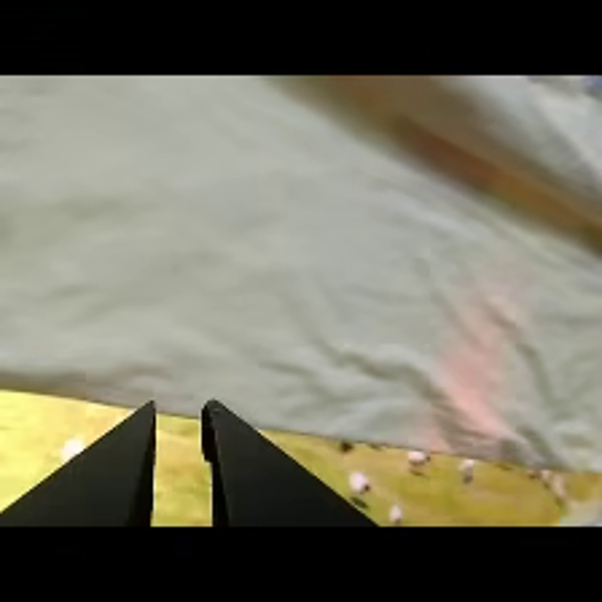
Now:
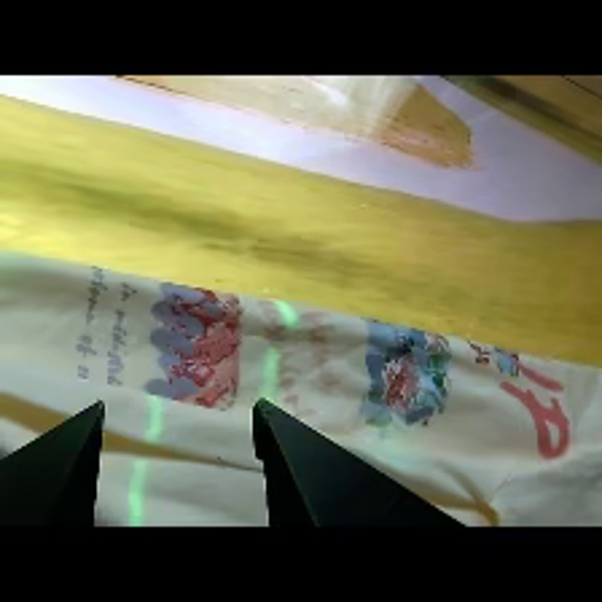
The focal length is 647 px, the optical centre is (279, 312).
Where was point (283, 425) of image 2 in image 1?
on the gripper
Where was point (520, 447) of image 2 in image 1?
out of view
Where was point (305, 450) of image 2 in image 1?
on the gripper
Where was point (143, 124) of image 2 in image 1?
out of view
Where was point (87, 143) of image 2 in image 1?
out of view
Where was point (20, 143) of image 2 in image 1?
out of view
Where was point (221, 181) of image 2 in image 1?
out of view
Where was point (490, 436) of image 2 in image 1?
out of view
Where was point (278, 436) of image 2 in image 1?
on the gripper
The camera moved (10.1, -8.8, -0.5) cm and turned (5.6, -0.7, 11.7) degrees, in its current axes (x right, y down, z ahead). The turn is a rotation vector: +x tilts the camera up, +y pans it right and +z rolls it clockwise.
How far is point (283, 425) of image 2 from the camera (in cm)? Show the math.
In image 1: it moves with the camera, so can't triangulate
Estimated depth ≈ 14.5 cm
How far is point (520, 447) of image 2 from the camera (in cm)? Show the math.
In image 1: out of view, so can't triangulate
Estimated depth ≈ 47.0 cm
